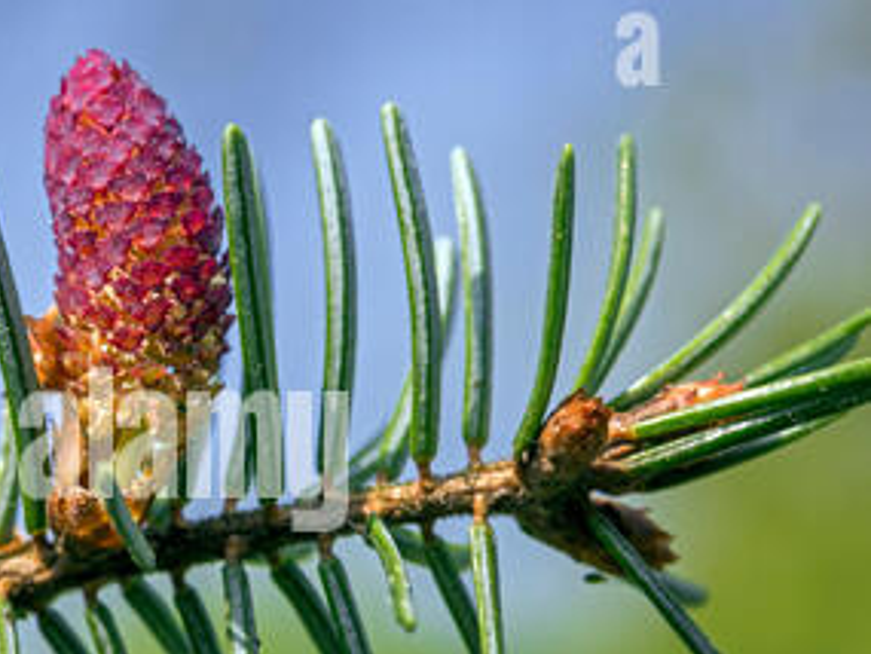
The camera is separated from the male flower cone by 10.6 centimeters.
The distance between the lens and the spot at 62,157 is 10.6 centimeters.
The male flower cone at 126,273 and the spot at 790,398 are 3.2 centimeters apart.
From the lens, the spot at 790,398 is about 10.3 centimeters away.
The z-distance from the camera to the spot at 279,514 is 11.4 centimeters.
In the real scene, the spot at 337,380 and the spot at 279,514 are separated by 0.8 centimeters, point to point.
